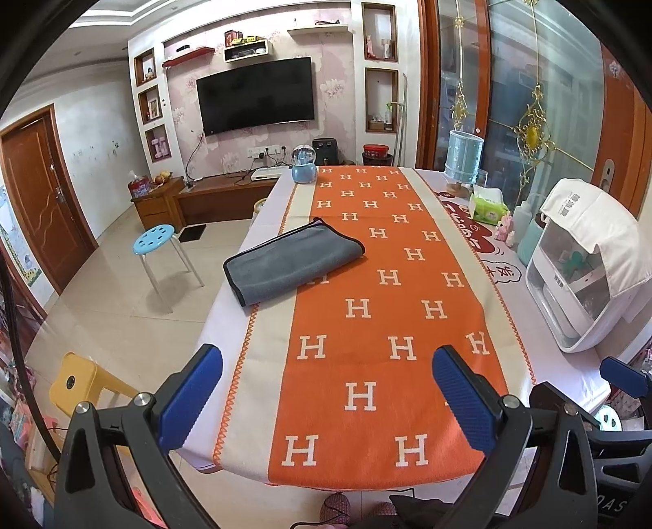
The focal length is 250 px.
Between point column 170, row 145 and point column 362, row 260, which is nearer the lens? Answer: In the depth comparison of point column 362, row 260 and point column 170, row 145, the closer one is point column 362, row 260.
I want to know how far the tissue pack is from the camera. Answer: The distance between the lens and the tissue pack is 0.668 m.
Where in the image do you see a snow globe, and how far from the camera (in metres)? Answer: column 303, row 167, 0.918 m
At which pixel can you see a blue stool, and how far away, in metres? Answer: column 157, row 238, 1.289 m
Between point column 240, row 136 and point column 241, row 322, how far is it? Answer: The estimated distance from point column 240, row 136 to point column 241, row 322 is 2.315 m.
